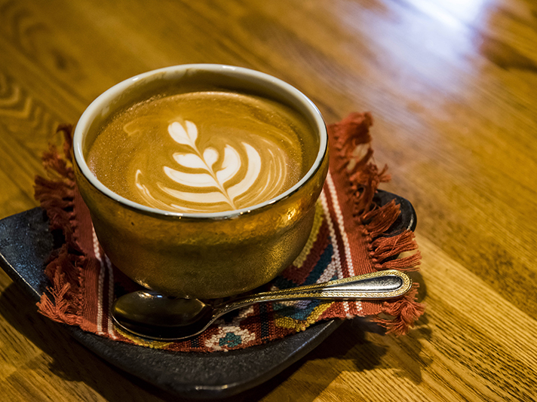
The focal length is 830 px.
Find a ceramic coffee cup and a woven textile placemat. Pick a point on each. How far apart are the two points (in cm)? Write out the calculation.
Ceramic coffee cup: pixel (201, 236), depth ≈ 32.8 cm
Woven textile placemat: pixel (255, 323), depth ≈ 36.4 cm
Offset in the image plane ≈ 4.5 cm
Depth offset = 36.4 - 32.8 = 3.6 cm
Total distance = √(offset in the image plane² + depth offset²) = √(4.5² + 3.6²) = 5.8 cm
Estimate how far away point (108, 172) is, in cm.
36.9
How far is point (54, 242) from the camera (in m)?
0.392
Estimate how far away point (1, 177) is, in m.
0.450
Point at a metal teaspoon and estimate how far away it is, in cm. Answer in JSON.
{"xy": [202, 313], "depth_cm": 35.9}
